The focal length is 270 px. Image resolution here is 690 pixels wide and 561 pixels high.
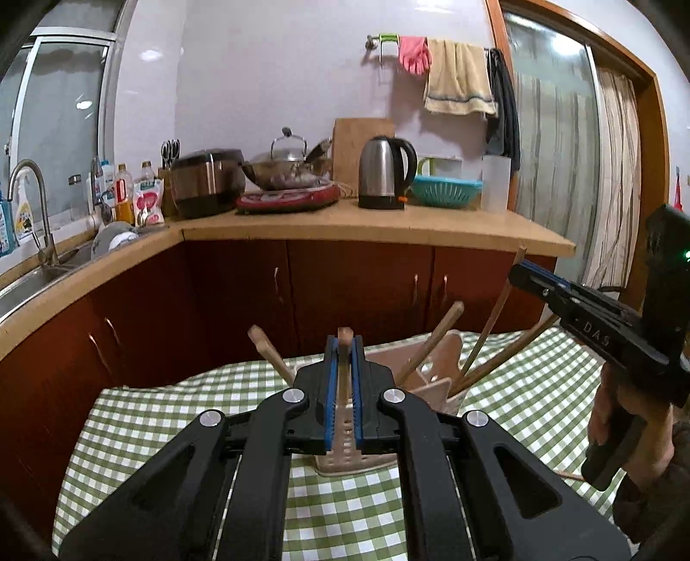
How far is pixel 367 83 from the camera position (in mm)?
915

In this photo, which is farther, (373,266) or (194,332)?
(194,332)

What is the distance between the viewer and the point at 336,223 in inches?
24.47

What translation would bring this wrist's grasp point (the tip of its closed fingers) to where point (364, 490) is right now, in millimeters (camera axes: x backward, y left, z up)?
(-103, -22, -208)

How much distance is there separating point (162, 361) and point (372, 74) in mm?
1323

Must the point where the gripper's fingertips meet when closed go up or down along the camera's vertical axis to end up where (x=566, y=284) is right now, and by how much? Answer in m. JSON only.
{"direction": "up", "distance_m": 0.031}

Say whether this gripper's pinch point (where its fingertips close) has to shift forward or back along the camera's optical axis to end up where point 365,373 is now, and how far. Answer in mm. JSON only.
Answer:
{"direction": "back", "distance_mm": 37}

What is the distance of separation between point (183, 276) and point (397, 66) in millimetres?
1168

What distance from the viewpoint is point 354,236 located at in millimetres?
610

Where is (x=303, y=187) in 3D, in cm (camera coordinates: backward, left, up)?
(-81.3, 13.3, 29.3)

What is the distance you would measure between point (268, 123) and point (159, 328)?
978 millimetres

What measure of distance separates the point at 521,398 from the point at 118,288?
0.860 meters

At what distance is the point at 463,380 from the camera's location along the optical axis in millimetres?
254

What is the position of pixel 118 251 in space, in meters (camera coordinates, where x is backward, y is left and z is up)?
(-0.490, 0.573, 0.069)

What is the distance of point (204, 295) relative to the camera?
779 mm

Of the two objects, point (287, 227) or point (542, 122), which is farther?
point (542, 122)

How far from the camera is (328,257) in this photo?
2.138 ft

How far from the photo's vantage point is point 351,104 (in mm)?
967

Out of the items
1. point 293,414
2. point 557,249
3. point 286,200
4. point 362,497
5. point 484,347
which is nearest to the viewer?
point 293,414

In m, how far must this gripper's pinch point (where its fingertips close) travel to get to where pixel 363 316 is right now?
0.579

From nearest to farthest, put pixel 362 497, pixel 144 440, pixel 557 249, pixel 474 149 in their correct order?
pixel 362 497
pixel 144 440
pixel 557 249
pixel 474 149

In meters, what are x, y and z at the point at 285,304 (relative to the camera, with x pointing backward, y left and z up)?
(-0.732, 0.168, -0.072)

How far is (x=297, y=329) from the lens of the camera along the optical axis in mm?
759

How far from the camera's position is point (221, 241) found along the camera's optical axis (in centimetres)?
68.9

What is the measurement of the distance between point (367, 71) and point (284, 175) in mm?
651

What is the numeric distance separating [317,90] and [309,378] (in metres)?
1.229
